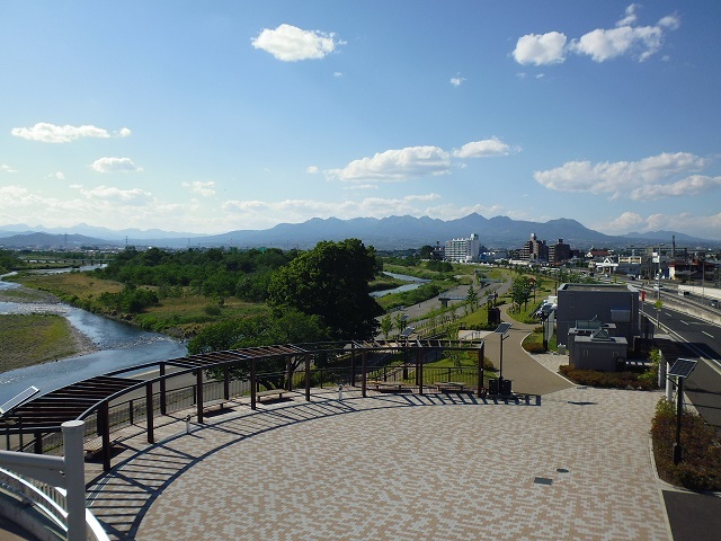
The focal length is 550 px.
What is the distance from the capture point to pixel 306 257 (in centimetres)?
3198

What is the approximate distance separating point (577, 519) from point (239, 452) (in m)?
6.46

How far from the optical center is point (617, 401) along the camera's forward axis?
53.6ft

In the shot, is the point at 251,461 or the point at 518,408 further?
the point at 518,408

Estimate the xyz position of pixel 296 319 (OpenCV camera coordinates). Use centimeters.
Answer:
(-288, 222, 2486)

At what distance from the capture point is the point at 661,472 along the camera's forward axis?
34.5 feet

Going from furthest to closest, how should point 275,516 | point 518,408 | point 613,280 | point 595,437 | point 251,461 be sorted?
point 613,280, point 518,408, point 595,437, point 251,461, point 275,516

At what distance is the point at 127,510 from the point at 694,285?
7490 centimetres

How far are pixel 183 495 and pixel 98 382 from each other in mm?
3677

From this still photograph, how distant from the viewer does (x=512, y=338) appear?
30812 mm

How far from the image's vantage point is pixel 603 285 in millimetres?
30188

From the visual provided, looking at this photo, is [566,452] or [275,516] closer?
[275,516]

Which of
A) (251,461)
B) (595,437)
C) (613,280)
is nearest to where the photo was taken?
(251,461)

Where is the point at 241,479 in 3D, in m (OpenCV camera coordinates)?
(-2.14, 3.77, 9.92)

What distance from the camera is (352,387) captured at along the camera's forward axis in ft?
56.6

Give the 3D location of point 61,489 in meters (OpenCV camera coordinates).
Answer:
(-3.33, 2.44, 6.12)

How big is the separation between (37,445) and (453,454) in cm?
775

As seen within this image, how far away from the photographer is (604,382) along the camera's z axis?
18.5m

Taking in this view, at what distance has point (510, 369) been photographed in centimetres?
2202

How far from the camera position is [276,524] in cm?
826

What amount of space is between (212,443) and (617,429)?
9618 millimetres

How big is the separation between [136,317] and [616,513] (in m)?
51.0

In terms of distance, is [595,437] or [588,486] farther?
[595,437]
